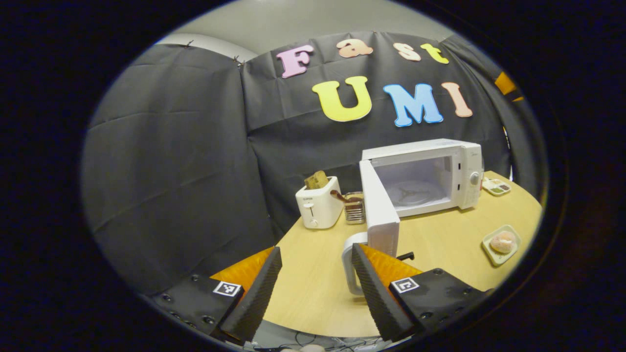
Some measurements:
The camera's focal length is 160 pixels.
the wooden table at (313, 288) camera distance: 30.2 cm
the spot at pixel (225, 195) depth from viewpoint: 74.9 cm
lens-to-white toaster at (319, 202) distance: 56.0 cm
